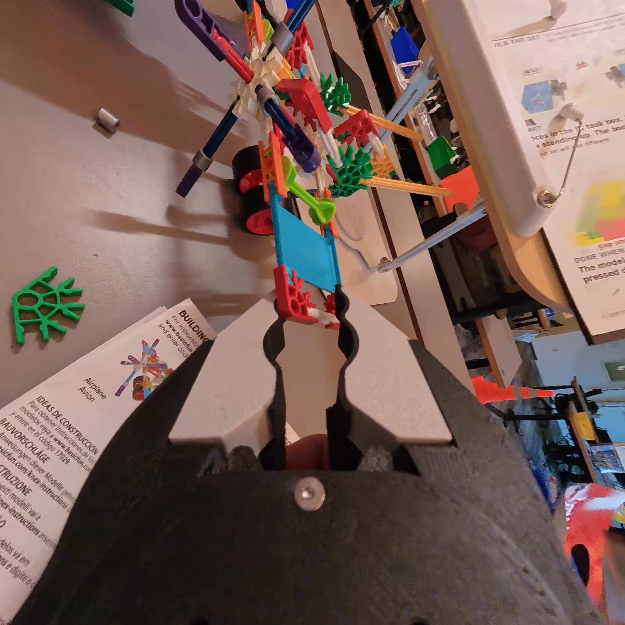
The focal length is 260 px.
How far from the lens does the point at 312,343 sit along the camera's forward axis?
238mm

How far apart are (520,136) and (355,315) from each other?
174 millimetres

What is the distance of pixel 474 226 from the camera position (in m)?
1.149

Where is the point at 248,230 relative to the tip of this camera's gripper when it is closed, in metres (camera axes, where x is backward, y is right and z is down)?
(-0.068, -0.054, -0.054)

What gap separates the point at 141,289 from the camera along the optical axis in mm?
154

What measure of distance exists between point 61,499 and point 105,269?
0.348 ft

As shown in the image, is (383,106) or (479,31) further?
(383,106)

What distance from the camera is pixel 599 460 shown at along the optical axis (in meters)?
3.138

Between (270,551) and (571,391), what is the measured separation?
268.87 inches

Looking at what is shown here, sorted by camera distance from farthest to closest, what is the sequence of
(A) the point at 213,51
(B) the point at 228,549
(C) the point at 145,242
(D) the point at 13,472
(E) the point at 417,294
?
(E) the point at 417,294 > (C) the point at 145,242 > (A) the point at 213,51 > (D) the point at 13,472 > (B) the point at 228,549

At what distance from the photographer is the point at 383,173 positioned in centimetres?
23.6

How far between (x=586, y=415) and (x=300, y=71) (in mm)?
4522

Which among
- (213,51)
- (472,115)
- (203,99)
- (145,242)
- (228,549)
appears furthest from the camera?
(203,99)

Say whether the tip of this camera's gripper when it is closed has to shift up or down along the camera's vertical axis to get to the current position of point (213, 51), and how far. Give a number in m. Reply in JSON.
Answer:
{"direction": "up", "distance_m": 0.100}

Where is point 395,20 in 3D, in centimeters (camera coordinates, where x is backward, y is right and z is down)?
(-205.9, 64.8, -229.5)

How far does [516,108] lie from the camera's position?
0.172 meters

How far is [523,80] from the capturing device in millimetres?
199

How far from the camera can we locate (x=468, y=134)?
0.654 feet

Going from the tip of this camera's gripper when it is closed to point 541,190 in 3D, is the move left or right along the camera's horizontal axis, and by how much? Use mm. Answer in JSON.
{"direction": "right", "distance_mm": 142}

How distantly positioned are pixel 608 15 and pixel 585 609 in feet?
1.240

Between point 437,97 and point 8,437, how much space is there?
2.784m

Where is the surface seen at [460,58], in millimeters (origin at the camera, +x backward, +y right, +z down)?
(-195, 110, -189)

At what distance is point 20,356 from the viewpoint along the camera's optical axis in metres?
0.114

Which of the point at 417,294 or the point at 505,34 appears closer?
the point at 505,34

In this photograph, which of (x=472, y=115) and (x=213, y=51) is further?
(x=472, y=115)

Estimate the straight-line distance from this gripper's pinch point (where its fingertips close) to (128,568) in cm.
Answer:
12.8

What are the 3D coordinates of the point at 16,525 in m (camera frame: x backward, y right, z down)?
(-0.089, -0.101, 0.073)
